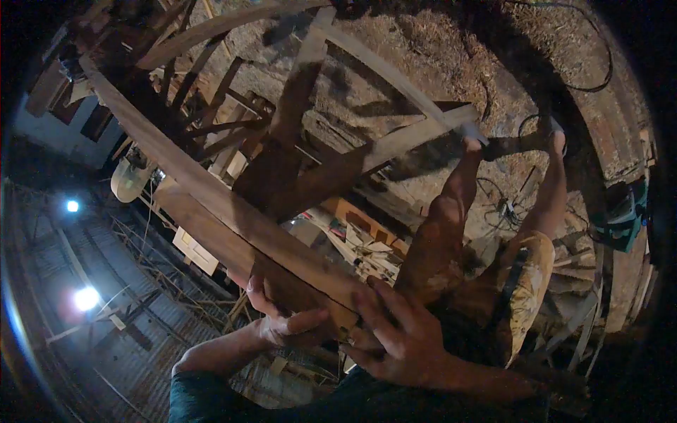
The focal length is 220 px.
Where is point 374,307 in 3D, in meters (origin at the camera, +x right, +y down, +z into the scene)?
(0.045, 0.100, 0.216)

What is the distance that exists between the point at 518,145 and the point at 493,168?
20.6 centimetres

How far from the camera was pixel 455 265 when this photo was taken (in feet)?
1.456

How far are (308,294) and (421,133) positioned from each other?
0.499 metres

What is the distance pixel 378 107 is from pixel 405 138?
2.135 ft

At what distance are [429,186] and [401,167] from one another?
274 mm

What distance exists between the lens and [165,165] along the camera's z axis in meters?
0.202

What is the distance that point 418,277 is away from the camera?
0.447m

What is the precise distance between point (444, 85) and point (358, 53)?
0.399m

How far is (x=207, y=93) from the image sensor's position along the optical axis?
223.9cm

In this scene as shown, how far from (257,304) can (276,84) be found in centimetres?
156.9

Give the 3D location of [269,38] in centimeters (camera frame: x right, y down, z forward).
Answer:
(-37.8, -105.4, 93.1)

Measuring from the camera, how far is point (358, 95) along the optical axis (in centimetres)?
100.9

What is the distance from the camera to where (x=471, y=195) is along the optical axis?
2.045 ft

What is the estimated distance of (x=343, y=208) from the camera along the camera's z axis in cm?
164.2

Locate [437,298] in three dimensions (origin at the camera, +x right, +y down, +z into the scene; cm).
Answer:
(21.4, 17.3, 38.6)

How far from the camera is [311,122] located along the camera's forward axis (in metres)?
1.544

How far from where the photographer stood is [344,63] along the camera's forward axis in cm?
86.6
